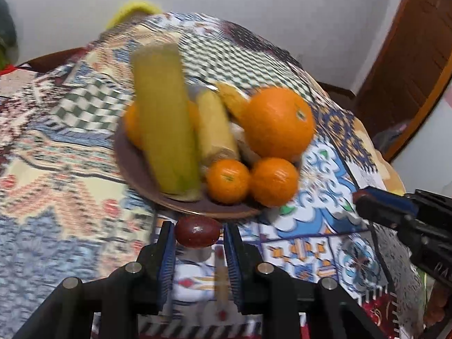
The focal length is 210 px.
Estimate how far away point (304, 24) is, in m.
1.145
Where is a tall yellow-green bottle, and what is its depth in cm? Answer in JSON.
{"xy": [161, 92], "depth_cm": 12.1}
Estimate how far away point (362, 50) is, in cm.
131.0
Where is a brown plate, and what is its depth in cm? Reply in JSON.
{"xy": [134, 167], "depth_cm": 17.2}
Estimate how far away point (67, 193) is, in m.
0.149
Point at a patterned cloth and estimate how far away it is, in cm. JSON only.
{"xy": [40, 206], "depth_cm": 13.6}
